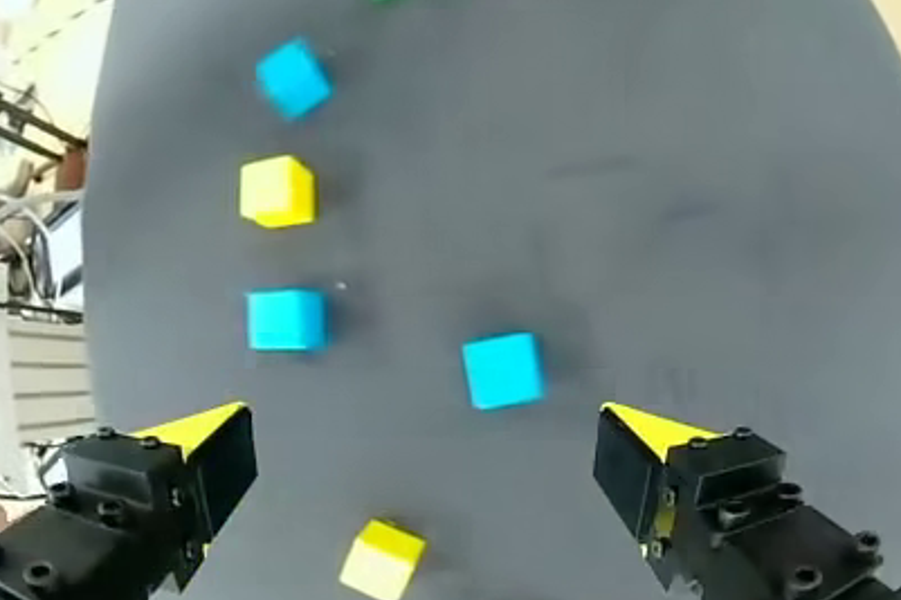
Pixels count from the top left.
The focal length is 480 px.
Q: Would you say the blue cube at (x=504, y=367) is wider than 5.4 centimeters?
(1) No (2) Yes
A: (1) No
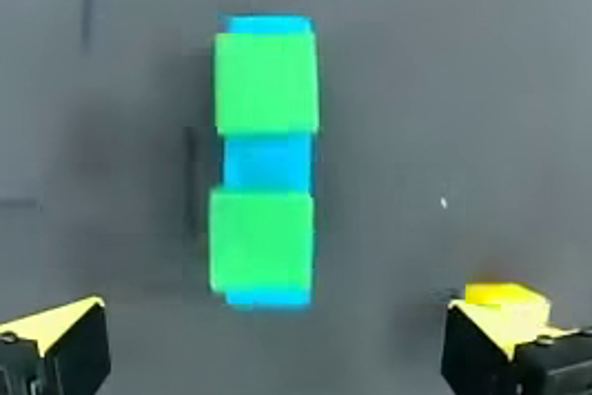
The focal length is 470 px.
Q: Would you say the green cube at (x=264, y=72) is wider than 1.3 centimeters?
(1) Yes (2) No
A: (1) Yes
